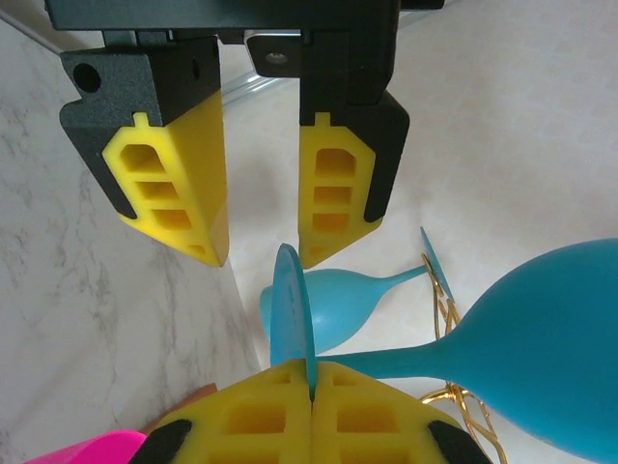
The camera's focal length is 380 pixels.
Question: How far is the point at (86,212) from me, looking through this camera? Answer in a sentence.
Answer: The camera sees the point at (86,212) at a depth of 43.5 cm.

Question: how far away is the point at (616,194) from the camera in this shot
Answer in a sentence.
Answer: The estimated depth of the point at (616,194) from the camera is 58.2 cm.

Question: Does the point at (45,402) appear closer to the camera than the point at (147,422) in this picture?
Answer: yes

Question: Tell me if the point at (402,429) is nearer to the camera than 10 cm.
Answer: yes

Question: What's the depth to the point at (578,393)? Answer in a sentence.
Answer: The depth at the point at (578,393) is 10.4 cm.

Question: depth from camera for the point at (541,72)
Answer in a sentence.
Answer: The distance between the lens and the point at (541,72) is 63.6 cm.

